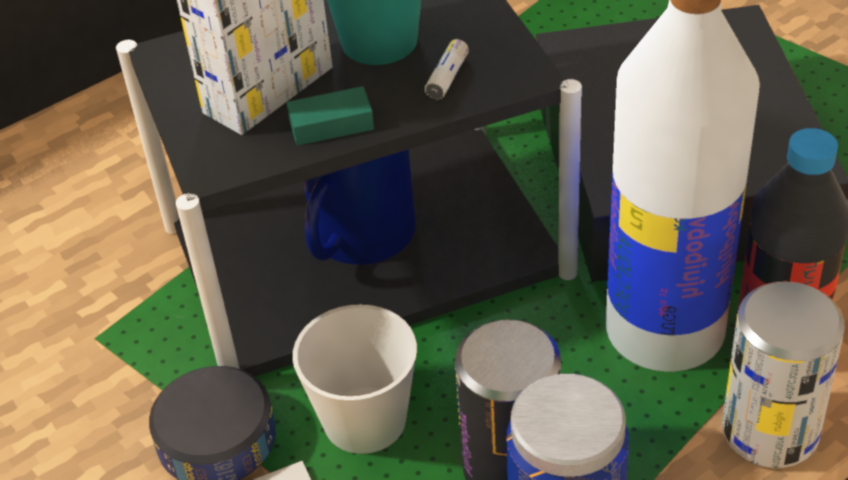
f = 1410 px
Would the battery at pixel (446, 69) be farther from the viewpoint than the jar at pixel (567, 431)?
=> Yes.
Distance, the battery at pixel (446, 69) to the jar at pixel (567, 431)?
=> 28.0 centimetres.
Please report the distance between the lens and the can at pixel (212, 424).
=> 96.7 centimetres.
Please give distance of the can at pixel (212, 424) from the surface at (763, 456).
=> 37.3 centimetres.
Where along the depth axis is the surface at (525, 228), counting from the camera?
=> 111.3 centimetres.
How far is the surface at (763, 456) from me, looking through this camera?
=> 94.6 centimetres.
